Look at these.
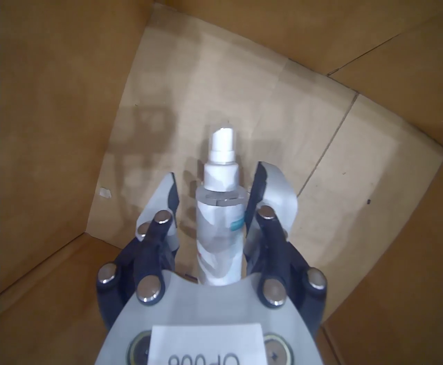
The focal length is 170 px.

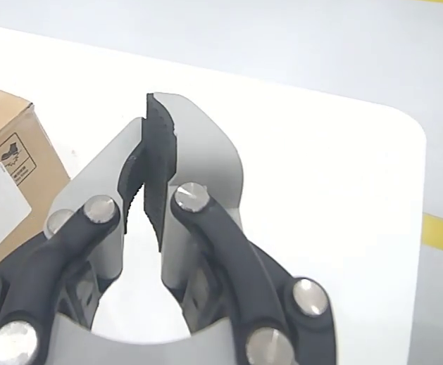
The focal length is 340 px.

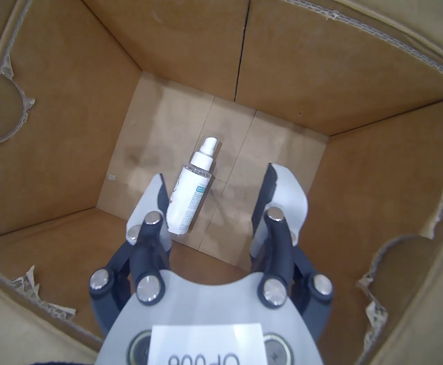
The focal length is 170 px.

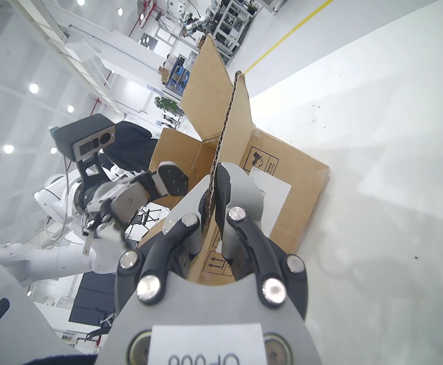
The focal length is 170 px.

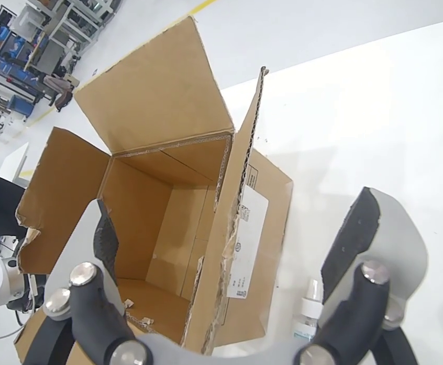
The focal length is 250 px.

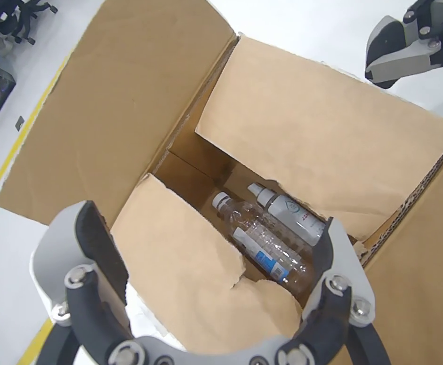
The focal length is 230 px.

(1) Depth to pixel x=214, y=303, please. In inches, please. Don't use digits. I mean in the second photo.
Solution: Three inches.
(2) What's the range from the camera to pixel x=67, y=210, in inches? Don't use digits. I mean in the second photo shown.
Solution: Three inches.
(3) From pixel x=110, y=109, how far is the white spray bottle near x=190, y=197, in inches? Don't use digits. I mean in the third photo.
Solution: Six inches.
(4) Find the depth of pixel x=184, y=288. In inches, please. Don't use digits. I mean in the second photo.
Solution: Four inches.
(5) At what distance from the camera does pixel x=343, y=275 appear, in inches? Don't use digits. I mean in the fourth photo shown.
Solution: Eight inches.
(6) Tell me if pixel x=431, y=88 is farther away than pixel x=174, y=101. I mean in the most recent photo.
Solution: Yes.
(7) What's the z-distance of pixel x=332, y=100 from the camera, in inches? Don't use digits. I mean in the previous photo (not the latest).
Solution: Sixteen inches.
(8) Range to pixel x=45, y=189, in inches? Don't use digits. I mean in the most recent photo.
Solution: Nine inches.
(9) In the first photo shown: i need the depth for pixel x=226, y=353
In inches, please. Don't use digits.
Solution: Two inches.
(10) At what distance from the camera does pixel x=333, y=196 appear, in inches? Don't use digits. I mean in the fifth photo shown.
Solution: Fourteen inches.
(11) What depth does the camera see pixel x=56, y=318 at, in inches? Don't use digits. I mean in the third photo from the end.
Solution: One hundred ninety inches.
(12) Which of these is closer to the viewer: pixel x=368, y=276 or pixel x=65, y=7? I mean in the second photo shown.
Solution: Pixel x=368, y=276.
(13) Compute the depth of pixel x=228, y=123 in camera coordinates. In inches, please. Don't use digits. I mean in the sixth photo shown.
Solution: Eleven inches.
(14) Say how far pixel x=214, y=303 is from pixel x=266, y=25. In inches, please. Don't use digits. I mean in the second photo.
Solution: Seventy-four inches.
